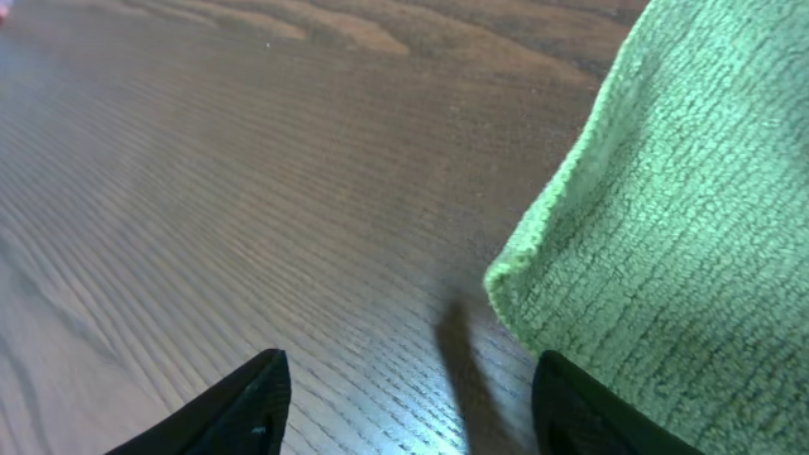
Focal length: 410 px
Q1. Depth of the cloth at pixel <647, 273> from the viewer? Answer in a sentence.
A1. Measured from the camera, the cloth at pixel <647, 273> is 0.109 m away.

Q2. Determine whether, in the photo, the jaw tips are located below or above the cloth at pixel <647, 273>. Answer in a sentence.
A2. The jaw tips appear below the cloth at pixel <647, 273> in the photo.

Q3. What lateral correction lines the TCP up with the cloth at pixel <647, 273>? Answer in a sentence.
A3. The off-center distance of the cloth at pixel <647, 273> from the gripper centerline is 0.065 m to the right.

